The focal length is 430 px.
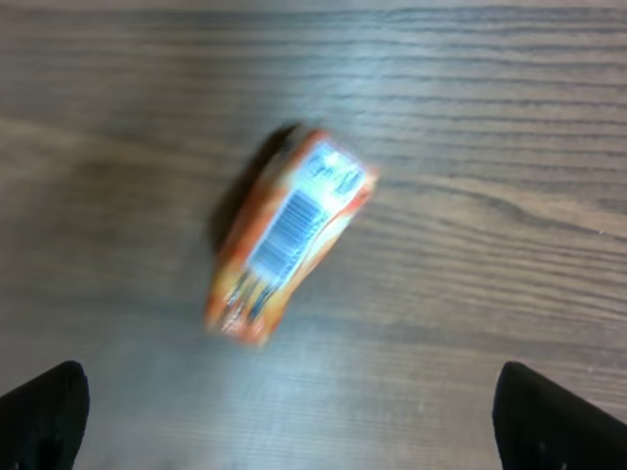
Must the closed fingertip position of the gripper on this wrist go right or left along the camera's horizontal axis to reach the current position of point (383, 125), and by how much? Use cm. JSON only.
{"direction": "right", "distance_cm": 3.6}

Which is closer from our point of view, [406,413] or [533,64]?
[533,64]

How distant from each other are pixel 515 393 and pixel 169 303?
150 millimetres

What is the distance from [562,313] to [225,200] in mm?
173

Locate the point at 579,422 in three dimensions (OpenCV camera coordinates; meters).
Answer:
(0.041, 0.029, 0.069)

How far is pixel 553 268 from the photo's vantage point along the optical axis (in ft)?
0.684

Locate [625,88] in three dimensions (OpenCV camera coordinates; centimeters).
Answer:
(13.1, -6.2, 18.7)

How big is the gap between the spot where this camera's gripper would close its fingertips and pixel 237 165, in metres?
0.105

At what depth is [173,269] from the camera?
0.184 m

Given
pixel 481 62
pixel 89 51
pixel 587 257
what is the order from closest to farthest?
pixel 89 51 < pixel 481 62 < pixel 587 257

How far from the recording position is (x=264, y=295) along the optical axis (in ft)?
0.445

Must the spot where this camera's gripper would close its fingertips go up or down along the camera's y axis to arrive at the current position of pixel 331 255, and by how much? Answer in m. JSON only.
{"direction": "up", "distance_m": 0.025}

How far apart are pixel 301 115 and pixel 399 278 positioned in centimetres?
8.6

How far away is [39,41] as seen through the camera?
151 mm

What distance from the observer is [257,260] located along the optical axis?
133 millimetres

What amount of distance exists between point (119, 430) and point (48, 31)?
18.3 cm

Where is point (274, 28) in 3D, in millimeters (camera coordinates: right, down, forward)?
(-15, -79, 161)

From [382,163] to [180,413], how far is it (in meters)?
0.155

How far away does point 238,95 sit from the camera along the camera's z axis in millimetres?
167

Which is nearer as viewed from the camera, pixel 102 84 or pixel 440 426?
pixel 102 84

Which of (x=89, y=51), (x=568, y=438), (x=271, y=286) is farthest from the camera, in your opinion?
(x=89, y=51)

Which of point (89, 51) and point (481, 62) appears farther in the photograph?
point (481, 62)

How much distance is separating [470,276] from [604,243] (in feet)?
0.213

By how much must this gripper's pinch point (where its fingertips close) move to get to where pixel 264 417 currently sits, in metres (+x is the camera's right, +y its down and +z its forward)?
(-0.018, 0.059, 0.119)

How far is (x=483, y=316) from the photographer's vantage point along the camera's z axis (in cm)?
21.2

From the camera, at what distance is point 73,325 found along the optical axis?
186 millimetres

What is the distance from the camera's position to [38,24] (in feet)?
0.492
